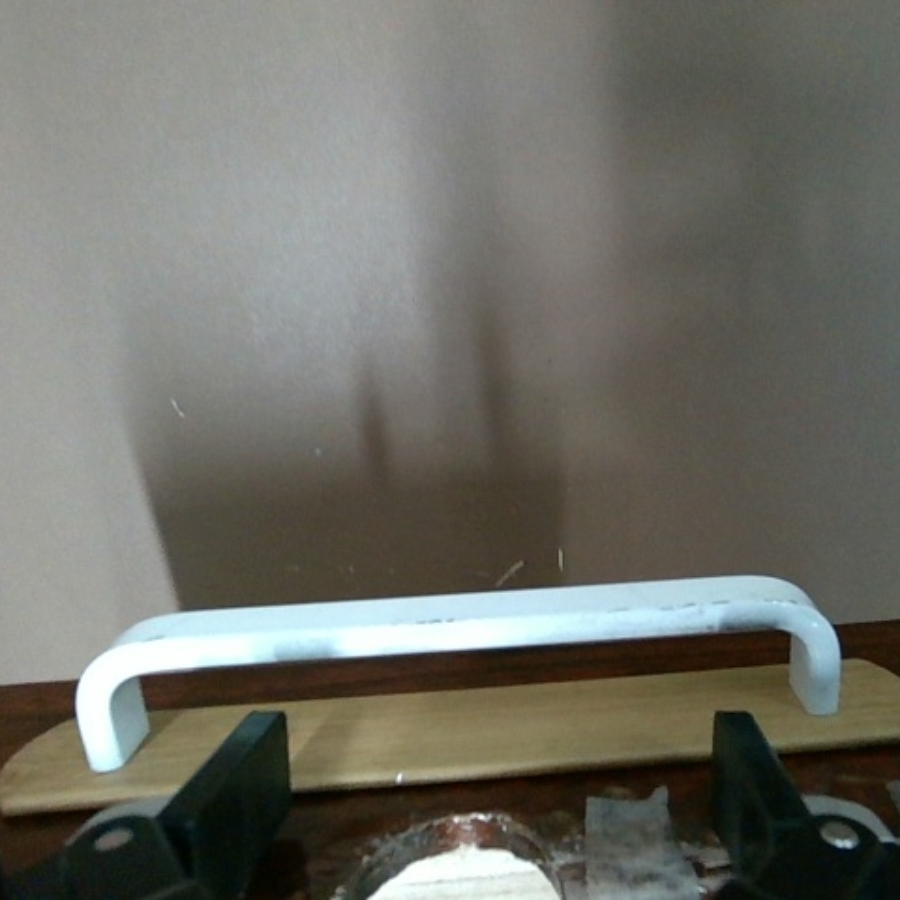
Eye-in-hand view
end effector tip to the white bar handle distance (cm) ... 3.0
